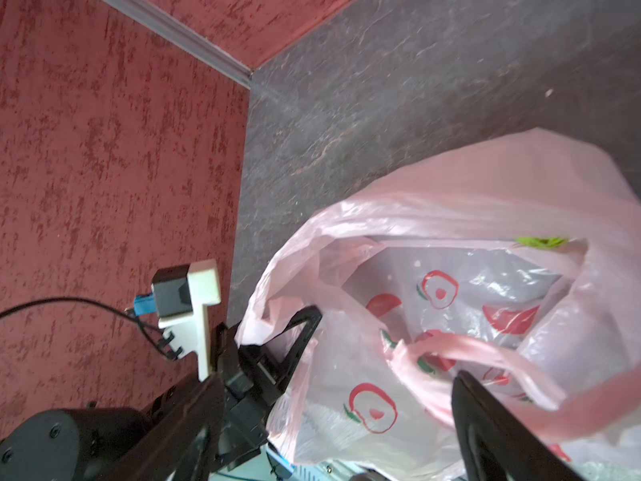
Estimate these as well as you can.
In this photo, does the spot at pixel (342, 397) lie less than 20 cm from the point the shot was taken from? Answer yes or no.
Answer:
No
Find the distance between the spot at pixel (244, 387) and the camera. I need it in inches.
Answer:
8.5 in
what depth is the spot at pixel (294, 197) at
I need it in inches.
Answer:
23.0 in
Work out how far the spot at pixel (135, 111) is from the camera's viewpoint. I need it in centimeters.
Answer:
62.6 cm
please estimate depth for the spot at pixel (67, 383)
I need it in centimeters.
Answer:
55.5 cm
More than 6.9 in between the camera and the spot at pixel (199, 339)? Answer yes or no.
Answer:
Yes
